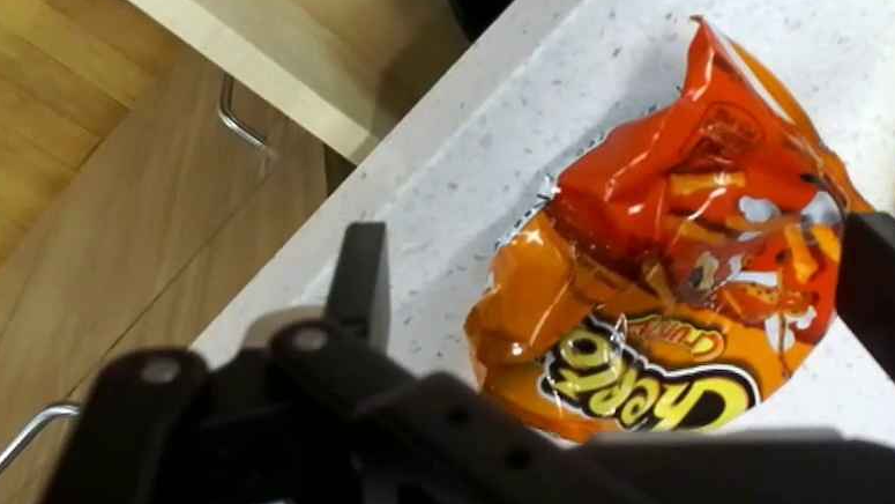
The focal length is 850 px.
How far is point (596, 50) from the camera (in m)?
0.224
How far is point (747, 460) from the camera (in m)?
0.094
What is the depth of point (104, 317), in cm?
53.2
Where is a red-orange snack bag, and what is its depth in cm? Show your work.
Pixel: (651, 316)
Edges: (560, 177), (794, 370)
Span in pixels = sqrt((794 - 560)^2 + (370 - 177)^2) = 303 px
Real span ≈ 8.8 cm
Depth = focal length * real span / span in pixels = 850 * 8.8 / 303 = 24.7 cm
